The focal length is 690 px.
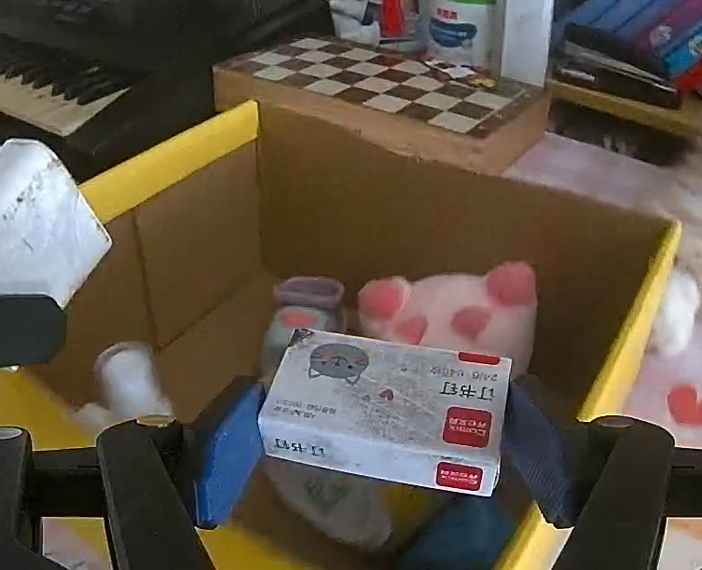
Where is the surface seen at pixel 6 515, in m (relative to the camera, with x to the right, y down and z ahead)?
(-0.038, 0.026, 0.068)

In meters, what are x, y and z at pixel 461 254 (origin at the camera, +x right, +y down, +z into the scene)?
(0.053, -0.014, 0.331)

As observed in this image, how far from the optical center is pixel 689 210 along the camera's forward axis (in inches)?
15.81

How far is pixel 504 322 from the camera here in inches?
11.43

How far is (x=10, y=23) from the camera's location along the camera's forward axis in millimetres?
822

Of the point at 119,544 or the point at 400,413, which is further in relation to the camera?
the point at 400,413

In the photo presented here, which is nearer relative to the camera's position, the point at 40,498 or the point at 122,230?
the point at 40,498

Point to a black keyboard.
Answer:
(73, 34)

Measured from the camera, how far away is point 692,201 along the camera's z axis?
40.2 cm

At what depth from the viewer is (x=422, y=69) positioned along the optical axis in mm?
611

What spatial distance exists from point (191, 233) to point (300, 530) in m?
0.164

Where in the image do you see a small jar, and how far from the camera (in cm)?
(306, 300), 34.3 cm

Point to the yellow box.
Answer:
(632, 332)

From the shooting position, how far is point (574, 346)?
1.037 feet

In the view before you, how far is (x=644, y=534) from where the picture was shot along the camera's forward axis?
0.066 m

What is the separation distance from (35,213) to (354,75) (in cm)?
46.4

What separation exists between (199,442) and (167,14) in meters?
0.746

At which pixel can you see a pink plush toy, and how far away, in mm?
[455, 309], 298 mm

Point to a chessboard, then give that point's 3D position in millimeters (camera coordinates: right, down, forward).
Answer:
(380, 90), at (24, -161, 563)

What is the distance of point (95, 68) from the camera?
684 millimetres

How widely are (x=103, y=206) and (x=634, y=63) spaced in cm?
50.6

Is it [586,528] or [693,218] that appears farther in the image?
[693,218]
